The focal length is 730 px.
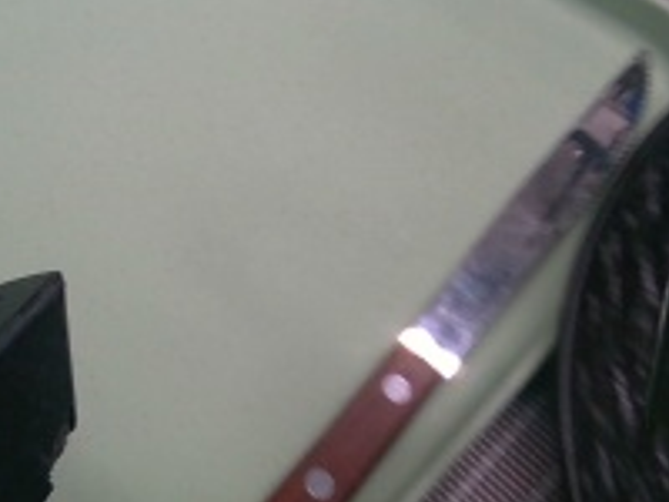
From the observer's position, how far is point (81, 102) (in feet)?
0.71

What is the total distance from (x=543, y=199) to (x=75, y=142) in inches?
5.22

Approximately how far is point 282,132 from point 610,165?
0.09 m

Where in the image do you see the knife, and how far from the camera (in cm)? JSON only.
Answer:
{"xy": [389, 426], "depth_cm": 17.0}

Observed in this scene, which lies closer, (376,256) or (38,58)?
(376,256)

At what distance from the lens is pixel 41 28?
227 mm

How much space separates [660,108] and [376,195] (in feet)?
0.26

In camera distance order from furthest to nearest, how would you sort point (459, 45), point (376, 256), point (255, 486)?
point (459, 45) → point (376, 256) → point (255, 486)

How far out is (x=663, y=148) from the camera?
0.17 metres

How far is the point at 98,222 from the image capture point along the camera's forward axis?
0.20 meters

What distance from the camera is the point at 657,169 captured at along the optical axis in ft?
0.56

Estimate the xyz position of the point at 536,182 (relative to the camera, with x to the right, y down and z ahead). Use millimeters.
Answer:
(53, -18, 194)

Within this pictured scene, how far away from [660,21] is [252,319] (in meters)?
0.13

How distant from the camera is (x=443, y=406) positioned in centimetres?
17.4

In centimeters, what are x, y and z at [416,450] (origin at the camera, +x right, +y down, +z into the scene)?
(1.9, 4.6, 17.0)

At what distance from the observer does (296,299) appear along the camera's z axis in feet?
0.61

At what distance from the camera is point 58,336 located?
92 millimetres

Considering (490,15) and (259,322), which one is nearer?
(259,322)
